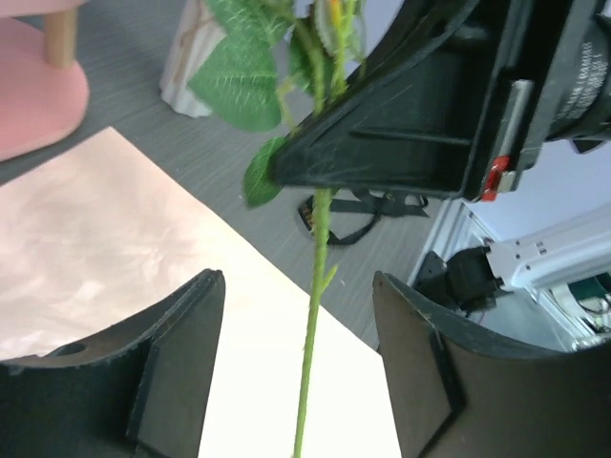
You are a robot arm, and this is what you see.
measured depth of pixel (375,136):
0.150 m
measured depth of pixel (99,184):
0.428 m
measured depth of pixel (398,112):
0.149 m
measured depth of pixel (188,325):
0.100 m
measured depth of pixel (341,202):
0.629 m
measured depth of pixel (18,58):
0.410 m
